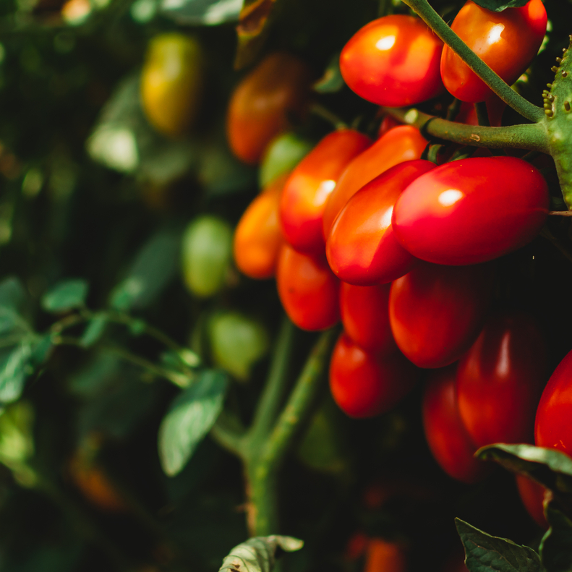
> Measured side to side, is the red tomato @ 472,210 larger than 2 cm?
yes
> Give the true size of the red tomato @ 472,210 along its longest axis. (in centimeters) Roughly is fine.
Approximately 5 cm.
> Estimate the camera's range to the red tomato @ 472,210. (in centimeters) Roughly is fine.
Roughly 26 cm.
